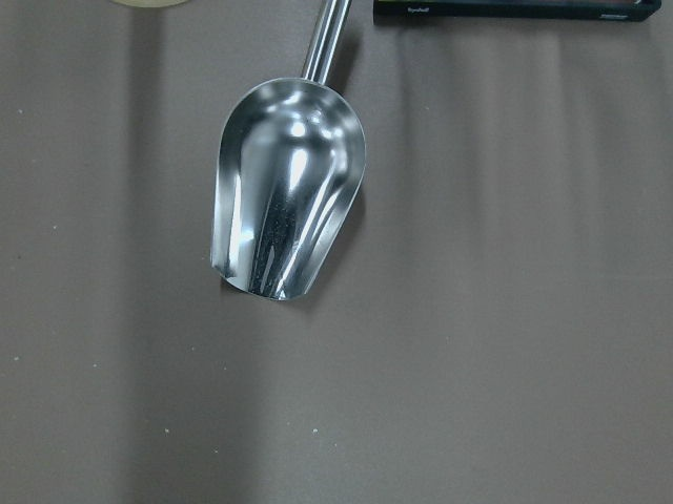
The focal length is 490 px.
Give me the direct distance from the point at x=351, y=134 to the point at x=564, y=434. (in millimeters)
256mm
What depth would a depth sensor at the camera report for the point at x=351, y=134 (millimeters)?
325mm
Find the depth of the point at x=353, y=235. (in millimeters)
355mm
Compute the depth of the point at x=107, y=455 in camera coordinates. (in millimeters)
337mm
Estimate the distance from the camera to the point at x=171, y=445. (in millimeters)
338mm
